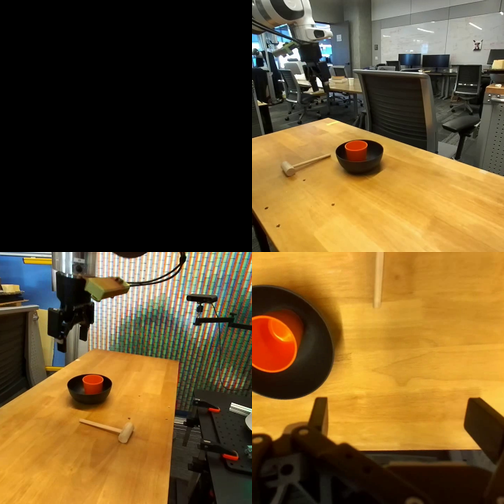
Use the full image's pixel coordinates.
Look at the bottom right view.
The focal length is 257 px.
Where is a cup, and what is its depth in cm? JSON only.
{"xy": [267, 345], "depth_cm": 39.6}
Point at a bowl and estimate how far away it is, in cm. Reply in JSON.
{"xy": [312, 367], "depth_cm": 42.1}
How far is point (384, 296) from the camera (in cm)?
37.5
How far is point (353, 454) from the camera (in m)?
0.092
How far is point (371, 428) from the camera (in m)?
0.501
